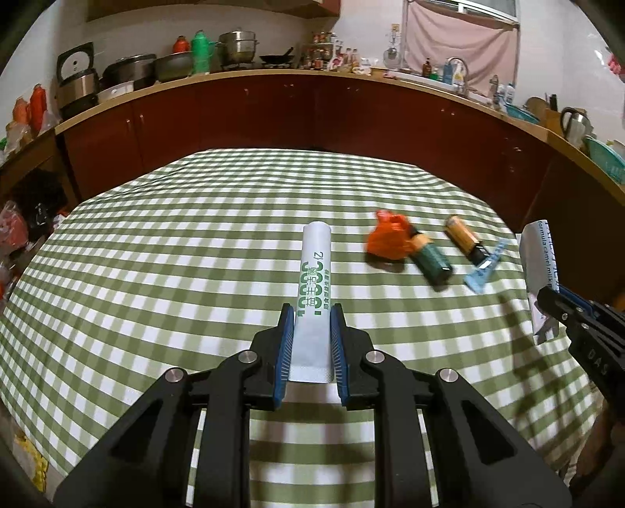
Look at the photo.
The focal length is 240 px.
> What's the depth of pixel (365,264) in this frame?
Approximately 23.2 cm
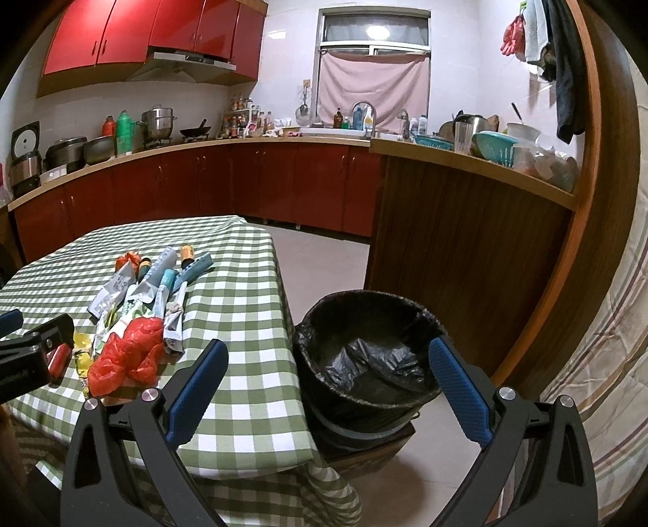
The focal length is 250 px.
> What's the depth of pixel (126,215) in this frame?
Approximately 112.6 cm
